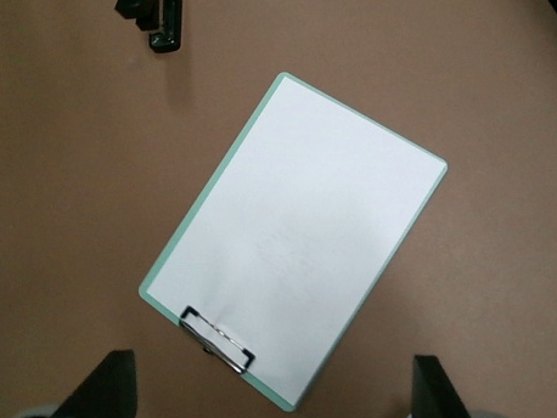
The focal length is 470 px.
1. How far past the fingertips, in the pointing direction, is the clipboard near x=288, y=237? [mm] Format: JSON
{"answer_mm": 350}
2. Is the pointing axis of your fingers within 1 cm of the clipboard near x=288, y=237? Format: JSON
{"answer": false}
